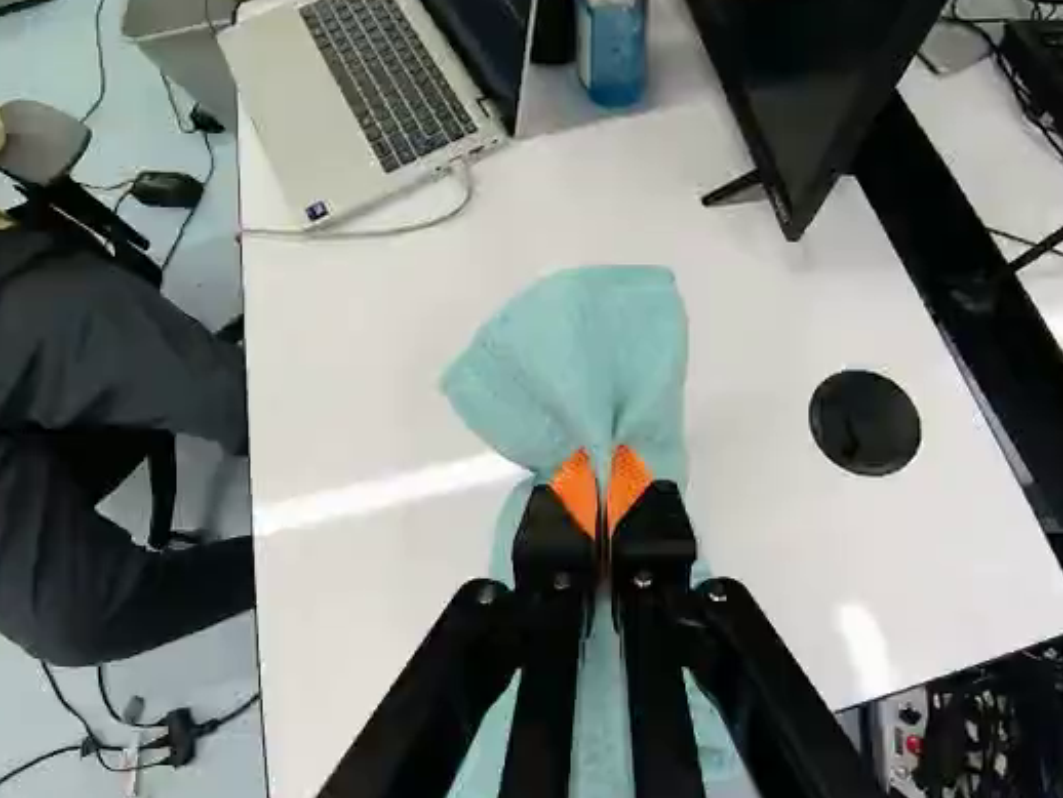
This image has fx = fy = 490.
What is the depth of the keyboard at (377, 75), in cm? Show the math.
Real size ~ 9.9 cm
Opposite edges: (344, 93), (425, 49)
Size in pixels = sqrt((425 - 344)**2 + (93 - 49)**2) = 92 px
Depth = focal length * real size / size in pixels = 490 * 9.9 / 92 = 52.7 cm
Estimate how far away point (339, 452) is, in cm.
40.5
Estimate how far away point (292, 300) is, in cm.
44.9
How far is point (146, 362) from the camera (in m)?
0.637
